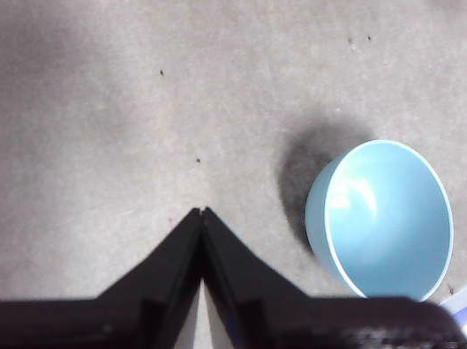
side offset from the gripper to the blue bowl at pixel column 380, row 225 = 6.1 inches to the right
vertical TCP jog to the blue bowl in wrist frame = 4.7 inches down
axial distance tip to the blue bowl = 7.3 inches
